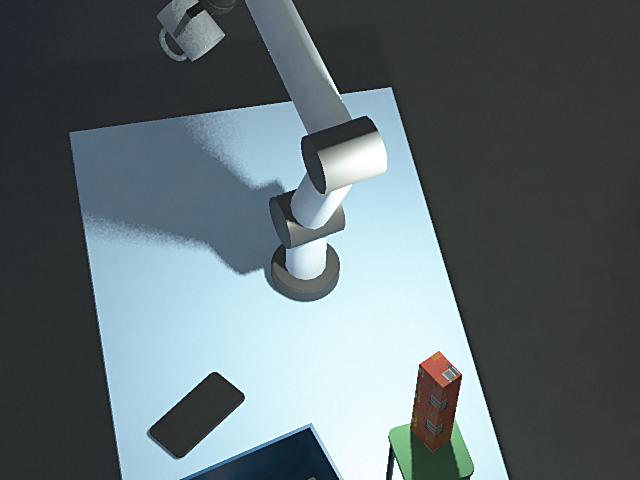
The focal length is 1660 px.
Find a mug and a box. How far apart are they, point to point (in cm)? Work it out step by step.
Mug: at (193, 34), depth: about 305.0 cm
Box: at (435, 401), depth: about 229.8 cm
Offset across the image: about 71.8 cm
Depth offset = 305.0 - 229.8 = 75.2 cm
Distance = sqrt(offset across the image^2 + depth offset^2) = sqrt(71.8^2 + 75.2^2) = 104.0 cm
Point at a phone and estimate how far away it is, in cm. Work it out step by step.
Position in the image: (197, 414)
Opposite edges: (163, 445), (231, 383)
Apparent size = sqrt((231 - 163)^2 + (445 - 383)^2) = 92 px
True size: about 15.8 cm
Depth = focal length * true size / apparent size = 1660 * 15.8 / 92 = 285.1 cm
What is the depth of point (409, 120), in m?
3.94
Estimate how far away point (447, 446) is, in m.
2.41
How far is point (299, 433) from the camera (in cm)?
261.3
